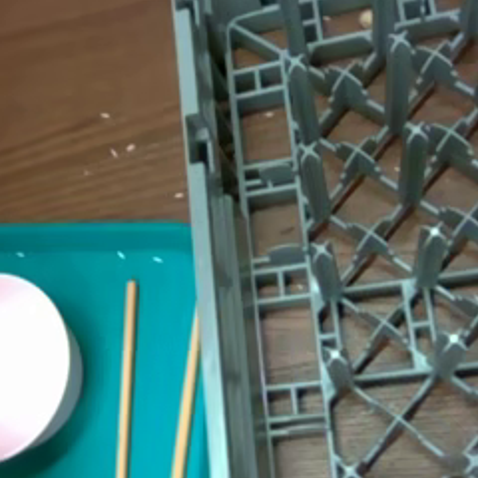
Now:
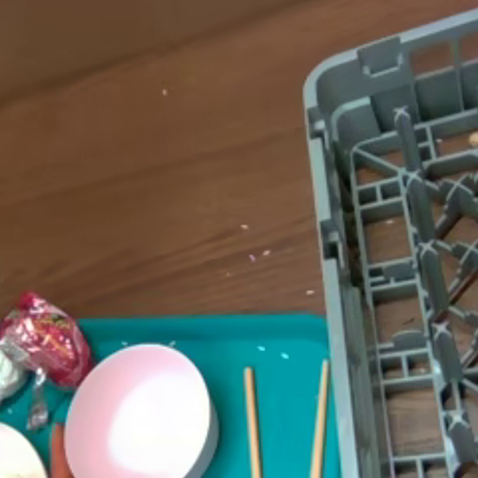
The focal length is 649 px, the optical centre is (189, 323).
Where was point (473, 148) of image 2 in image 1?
[363, 29]
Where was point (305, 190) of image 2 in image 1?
[172, 74]
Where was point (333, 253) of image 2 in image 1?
[201, 156]
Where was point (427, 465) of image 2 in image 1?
[301, 392]
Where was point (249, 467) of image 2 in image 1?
[119, 398]
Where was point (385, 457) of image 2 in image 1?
[257, 385]
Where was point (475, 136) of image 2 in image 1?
[366, 15]
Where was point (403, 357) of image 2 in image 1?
[279, 273]
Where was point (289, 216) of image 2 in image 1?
[157, 103]
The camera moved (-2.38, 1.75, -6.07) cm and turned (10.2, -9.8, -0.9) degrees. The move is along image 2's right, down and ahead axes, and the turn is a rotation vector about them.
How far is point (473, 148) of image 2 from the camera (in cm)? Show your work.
In image 1: (363, 29)
Lens distortion: small
Without the rotation = (363, 29) rotated by (-10.2, 9.8, 0.9) degrees = (478, 150)
Parallax in x = 478 − 473 = 5 px, too small to triangulate
Estimated depth ≈ 48.9 cm
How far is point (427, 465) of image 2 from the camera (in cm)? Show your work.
In image 1: (301, 392)
Lens distortion: small
Without the rotation = (301, 392) rotated by (-10.2, 9.8, 0.9) degrees = (425, 522)
Parallax in y = 522 − 465 = 57 px
Pixels from centre = 522 − 323 = 199 px
Depth = (focal length × move down − pixels from centre × move ahead) ÷ parallax = (649 × 1.75 − 199 × (-6.07)) ÷ 57 = (1135.75 − (-1207.93)) ÷ 57 = 2343.68 ÷ 57 = 41.1 cm
